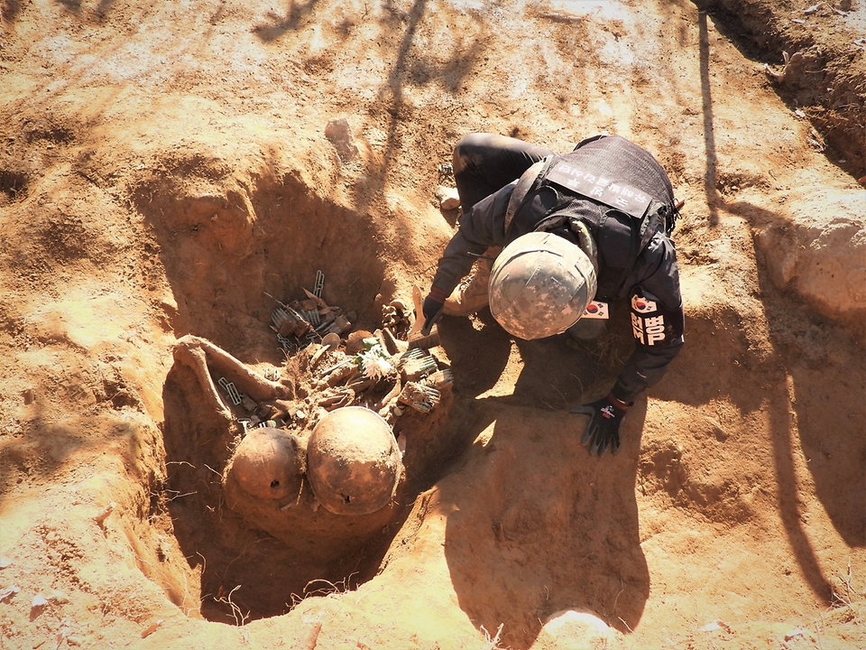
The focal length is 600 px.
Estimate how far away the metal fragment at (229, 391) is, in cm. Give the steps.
Edge pixels: (221, 376), (241, 403)
Actual span ≈ 22.1 cm
Apparent span = √((241 − 221)² + (403 − 376)²) = 34 px
Distance = focal length × actual span ÷ apparent span = 600 × 22.1 ÷ 34 = 390.0 cm
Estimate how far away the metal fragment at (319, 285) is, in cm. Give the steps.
Edge pixels: (321, 270), (316, 296)
Actual span ≈ 21.0 cm
Apparent span = √((321 − 316)² + (296 − 270)²) = 26 px
Distance = focal length × actual span ÷ apparent span = 600 × 21.0 ÷ 26 = 484.6 cm
